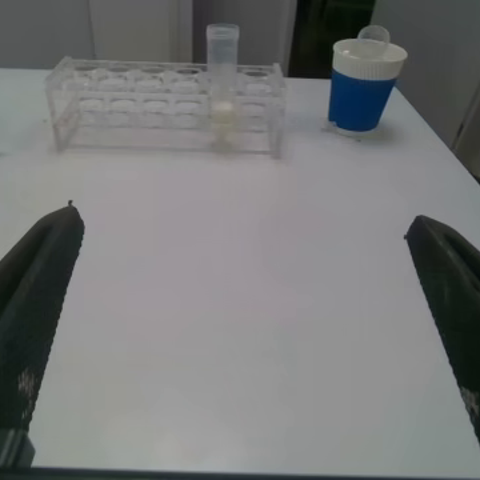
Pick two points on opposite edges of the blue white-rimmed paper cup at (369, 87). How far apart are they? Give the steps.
Physical span: about 6.2 cm
Endpoints: (332, 84), (390, 89)
Span in pixels = sqrt((390 - 332)^2 + (89 - 84)^2) = 58 px
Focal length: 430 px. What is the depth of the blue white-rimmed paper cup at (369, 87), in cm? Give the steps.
Depth = focal length * physical span / span in pixels = 430 * 6.2 / 58 = 46.0 cm
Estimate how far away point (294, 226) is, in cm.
37.0
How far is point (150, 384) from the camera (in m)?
0.252
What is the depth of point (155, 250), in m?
0.342
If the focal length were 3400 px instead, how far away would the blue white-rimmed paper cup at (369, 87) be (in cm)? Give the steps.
Depth = focal length * physical span / span in pixels = 3400 * 6.2 / 58 = 363.4 cm
